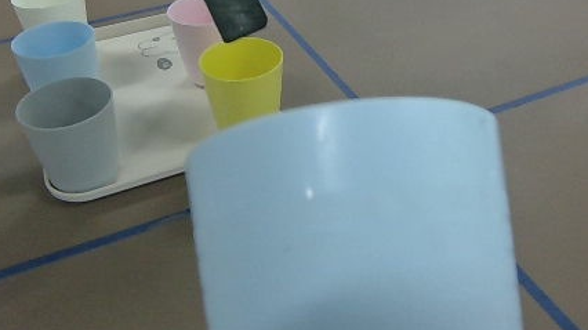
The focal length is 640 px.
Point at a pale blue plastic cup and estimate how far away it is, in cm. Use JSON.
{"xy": [354, 232], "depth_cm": 11.1}
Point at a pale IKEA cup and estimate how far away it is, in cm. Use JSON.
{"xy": [50, 0], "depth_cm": 74.0}
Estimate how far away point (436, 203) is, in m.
0.12
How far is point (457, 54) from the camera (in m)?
0.73
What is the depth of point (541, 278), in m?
0.47
